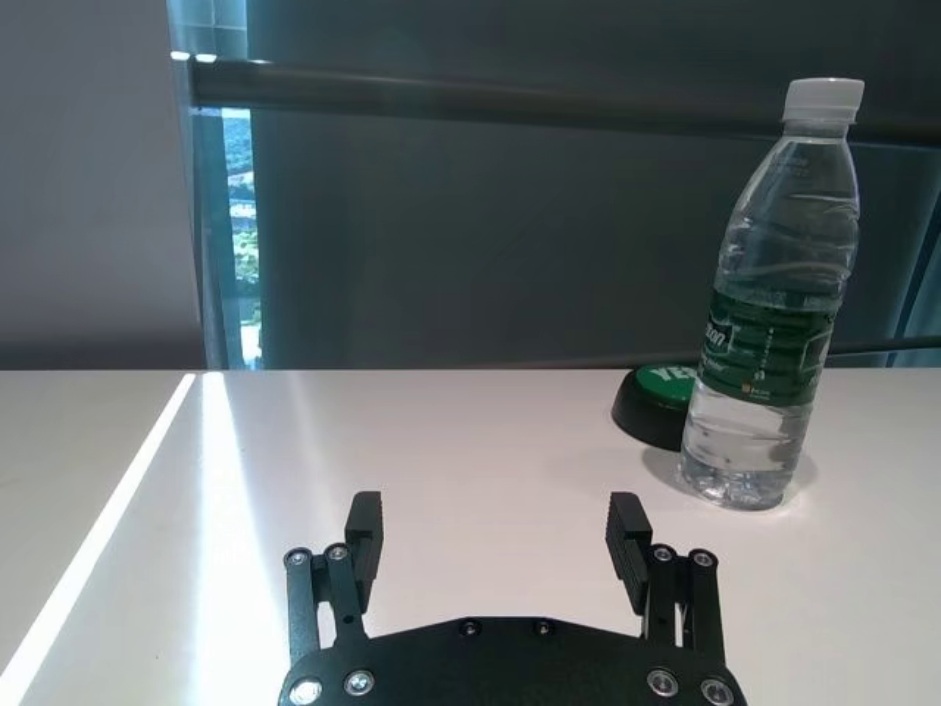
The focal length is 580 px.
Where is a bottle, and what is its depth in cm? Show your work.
Position in the image: (791, 234)
Endpoints: (717, 503), (836, 79)
Size in the image = sqrt((836 - 717)^2 + (503 - 79)^2) = 440 px
Actual size ≈ 21.9 cm
Depth = focal length * actual size / size in the image = 580 * 21.9 / 440 = 28.9 cm
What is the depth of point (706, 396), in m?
0.314
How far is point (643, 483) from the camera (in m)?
0.342
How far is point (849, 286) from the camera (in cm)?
116.4
